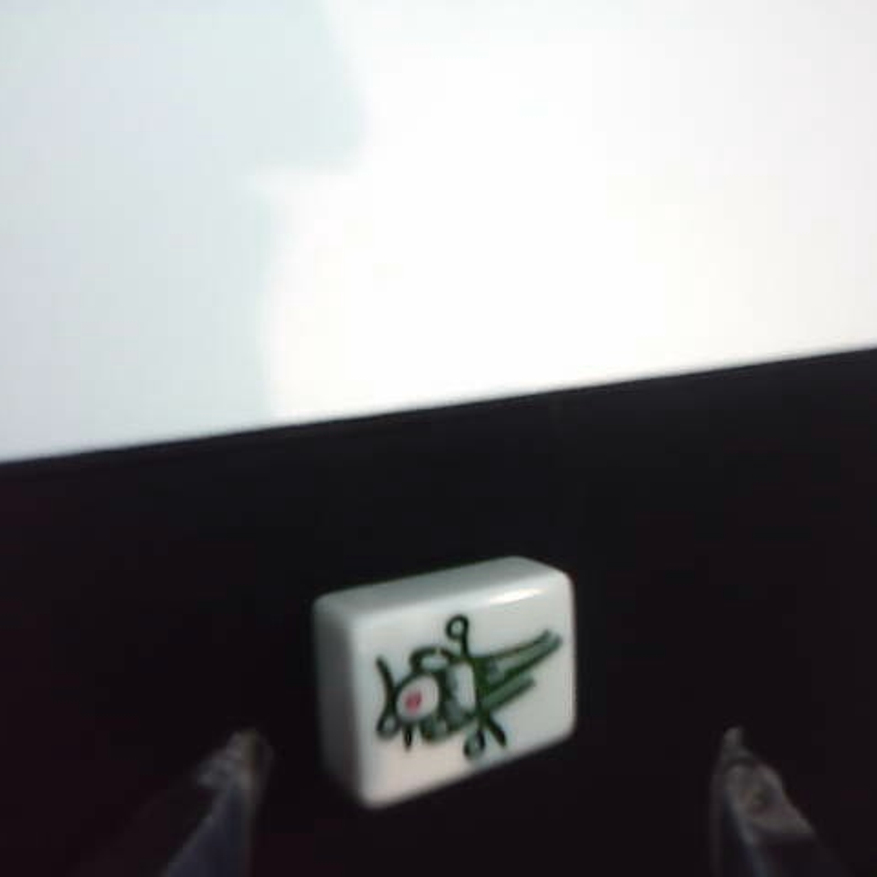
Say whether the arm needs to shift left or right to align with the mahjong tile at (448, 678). Relative to the end effector, the mahjong tile at (448, 678) falls on the left.
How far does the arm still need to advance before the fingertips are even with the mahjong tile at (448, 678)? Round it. In the pointing direction, the distance still to close between the jaws and the mahjong tile at (448, 678) is 0.04 m.
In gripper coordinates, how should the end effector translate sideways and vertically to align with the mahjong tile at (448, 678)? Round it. In the end effector's frame, pointing the fingers straight at the mahjong tile at (448, 678) calls for a shift of 0.01 m left and 0.03 m down.
